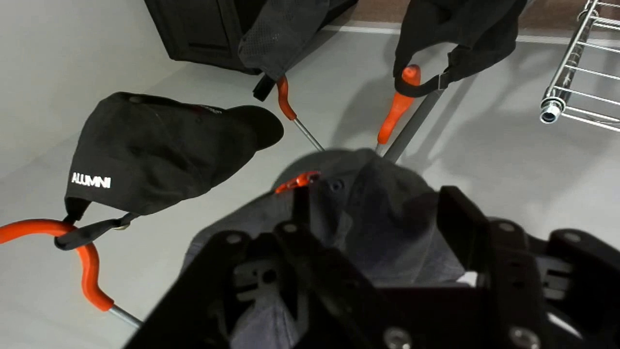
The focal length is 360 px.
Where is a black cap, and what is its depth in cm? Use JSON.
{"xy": [162, 148], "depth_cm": 34.7}
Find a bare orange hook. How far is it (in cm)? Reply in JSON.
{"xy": [56, 228], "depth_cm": 34.3}
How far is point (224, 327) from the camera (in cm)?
9.6
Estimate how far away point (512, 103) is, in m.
1.01
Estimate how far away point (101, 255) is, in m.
0.90
